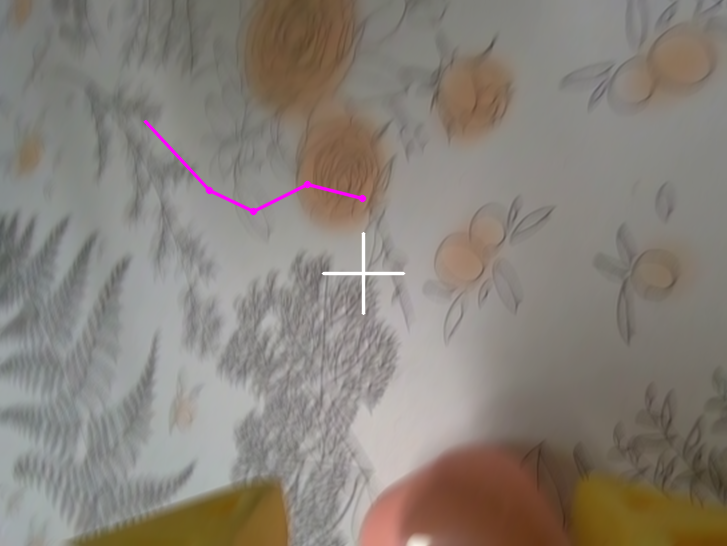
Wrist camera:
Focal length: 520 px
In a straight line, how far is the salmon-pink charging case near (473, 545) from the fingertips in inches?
0.5 inches.
